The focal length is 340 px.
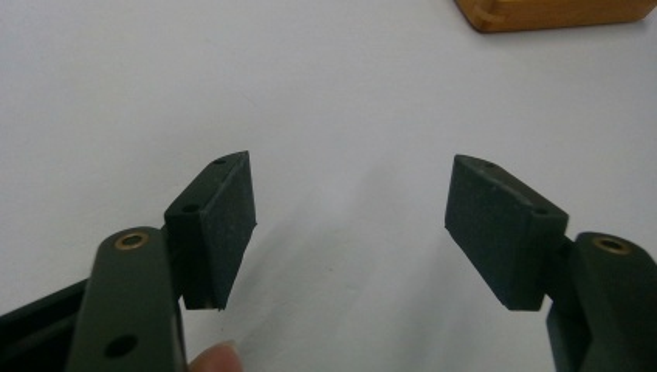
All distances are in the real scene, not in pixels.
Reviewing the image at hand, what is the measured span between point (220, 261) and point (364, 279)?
0.059 m

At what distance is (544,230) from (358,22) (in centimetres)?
16.3

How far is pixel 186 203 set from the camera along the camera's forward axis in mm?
75

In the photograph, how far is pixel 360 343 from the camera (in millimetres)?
110

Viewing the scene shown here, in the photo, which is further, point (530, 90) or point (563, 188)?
point (530, 90)

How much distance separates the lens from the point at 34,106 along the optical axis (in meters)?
0.148

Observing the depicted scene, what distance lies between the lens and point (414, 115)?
16.2 centimetres

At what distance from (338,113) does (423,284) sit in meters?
0.084

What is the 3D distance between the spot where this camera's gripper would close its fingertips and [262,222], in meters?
0.041

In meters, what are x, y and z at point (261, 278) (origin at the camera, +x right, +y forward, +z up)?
(-0.024, 0.118, -0.032)

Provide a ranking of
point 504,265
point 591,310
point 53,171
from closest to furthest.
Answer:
point 591,310, point 504,265, point 53,171

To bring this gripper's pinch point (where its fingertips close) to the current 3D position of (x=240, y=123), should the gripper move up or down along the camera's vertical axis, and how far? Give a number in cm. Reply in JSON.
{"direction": "up", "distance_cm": 2.4}

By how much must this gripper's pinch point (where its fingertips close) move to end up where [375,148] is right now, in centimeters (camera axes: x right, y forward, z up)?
(1.6, 4.3, 1.2)

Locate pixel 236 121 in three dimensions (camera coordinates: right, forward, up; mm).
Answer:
(-42, 152, 29)

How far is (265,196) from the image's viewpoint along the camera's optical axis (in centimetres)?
13.5

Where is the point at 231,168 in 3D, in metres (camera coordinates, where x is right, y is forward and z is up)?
(-0.026, 0.091, 0.005)

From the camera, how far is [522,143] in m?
0.159

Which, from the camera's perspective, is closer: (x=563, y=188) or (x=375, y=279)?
(x=375, y=279)

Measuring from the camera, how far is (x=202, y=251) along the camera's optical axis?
0.073 m

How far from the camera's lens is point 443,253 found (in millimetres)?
128

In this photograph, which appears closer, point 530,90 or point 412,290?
point 412,290

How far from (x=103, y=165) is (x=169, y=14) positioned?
0.326 feet

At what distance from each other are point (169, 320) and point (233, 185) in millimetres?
42

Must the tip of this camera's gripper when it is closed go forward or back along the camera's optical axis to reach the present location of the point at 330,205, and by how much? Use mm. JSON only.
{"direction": "forward", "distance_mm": 27}

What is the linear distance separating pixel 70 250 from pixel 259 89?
10.1cm

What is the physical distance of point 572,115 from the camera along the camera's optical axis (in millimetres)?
170

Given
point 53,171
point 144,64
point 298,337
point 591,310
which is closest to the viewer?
point 591,310
